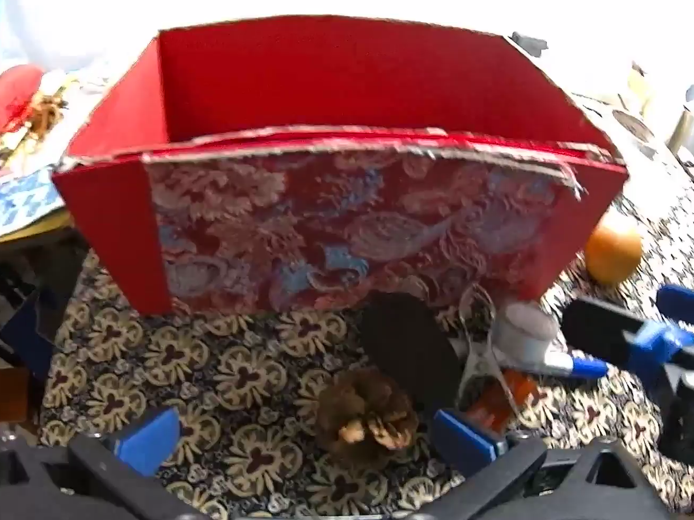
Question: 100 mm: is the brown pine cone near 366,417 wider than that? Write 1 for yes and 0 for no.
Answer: 0

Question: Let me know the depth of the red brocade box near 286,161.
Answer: 153 mm.

